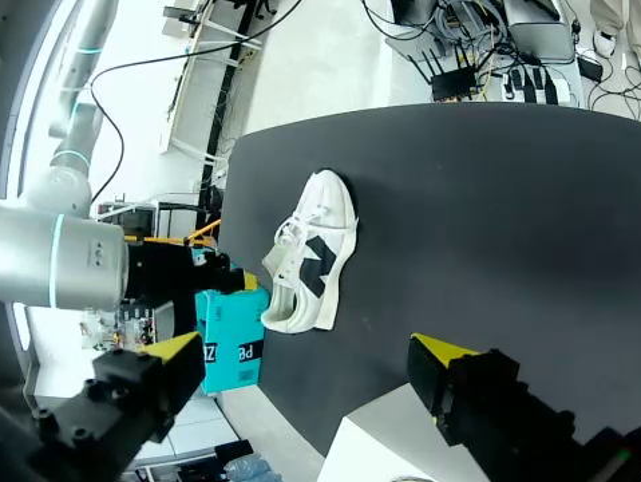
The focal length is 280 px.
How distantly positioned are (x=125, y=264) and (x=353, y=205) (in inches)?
14.12

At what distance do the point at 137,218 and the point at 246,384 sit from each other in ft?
8.119

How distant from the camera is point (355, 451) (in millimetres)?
253

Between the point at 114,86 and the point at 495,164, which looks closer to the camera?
the point at 495,164

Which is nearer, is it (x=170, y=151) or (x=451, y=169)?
(x=451, y=169)

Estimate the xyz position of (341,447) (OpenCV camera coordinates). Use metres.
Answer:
(0.029, 0.246, 0.268)

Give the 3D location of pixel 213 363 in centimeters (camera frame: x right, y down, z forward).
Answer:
(-25.5, 29.8, 59.9)

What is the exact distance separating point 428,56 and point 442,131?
2.820 feet

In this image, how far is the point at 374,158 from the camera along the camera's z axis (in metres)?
0.442

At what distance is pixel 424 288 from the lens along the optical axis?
365 mm

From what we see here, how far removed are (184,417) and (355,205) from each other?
3.470m

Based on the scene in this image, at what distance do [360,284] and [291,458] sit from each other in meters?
2.238

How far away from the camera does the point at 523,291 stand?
0.854ft

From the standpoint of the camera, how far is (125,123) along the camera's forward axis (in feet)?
7.859

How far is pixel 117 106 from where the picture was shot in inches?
89.71

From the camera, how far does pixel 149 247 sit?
0.871 feet

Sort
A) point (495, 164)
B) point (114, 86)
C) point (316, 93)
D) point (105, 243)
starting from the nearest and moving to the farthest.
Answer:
point (105, 243)
point (495, 164)
point (316, 93)
point (114, 86)

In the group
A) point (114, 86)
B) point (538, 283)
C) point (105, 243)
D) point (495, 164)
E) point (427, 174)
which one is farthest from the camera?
point (114, 86)

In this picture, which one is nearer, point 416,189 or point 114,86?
point 416,189

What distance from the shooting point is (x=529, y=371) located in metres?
0.239

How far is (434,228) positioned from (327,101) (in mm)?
1639

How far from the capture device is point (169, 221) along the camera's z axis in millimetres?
3000

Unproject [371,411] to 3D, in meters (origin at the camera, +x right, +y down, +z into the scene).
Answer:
(0.063, 0.203, 0.287)
